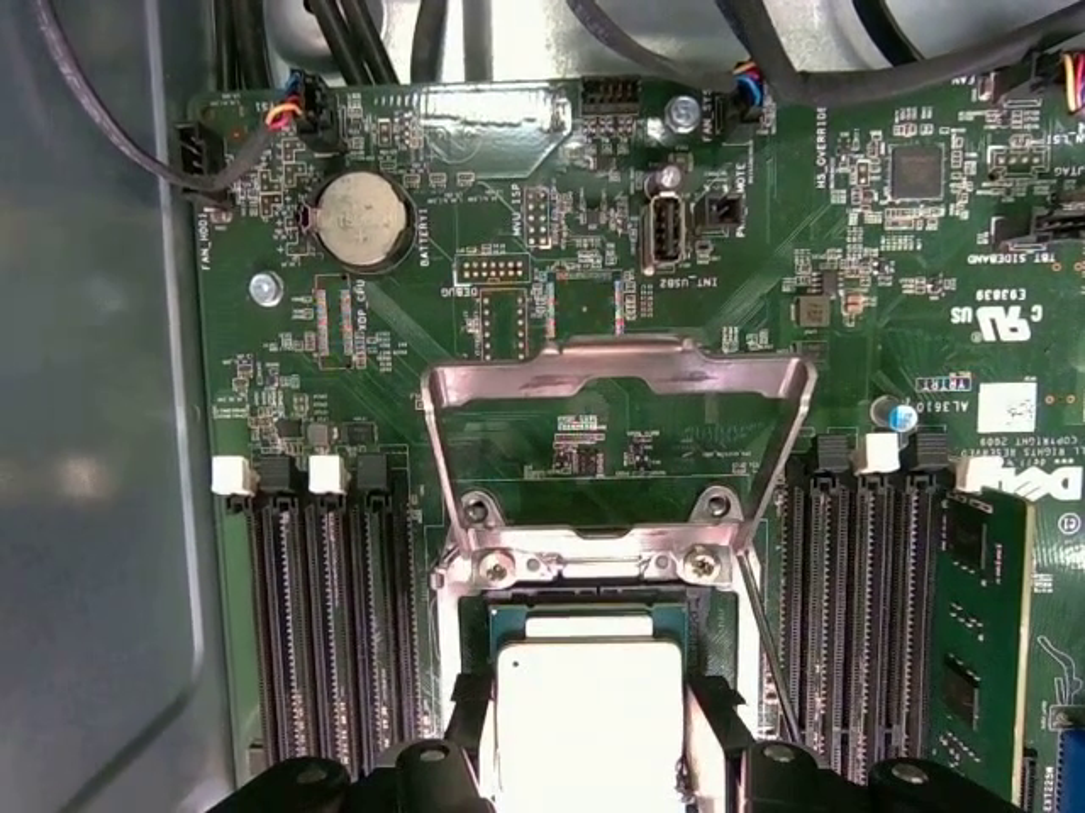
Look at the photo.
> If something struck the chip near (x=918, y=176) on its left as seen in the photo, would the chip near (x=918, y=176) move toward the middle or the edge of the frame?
the edge
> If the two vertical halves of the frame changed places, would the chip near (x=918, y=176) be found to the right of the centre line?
no
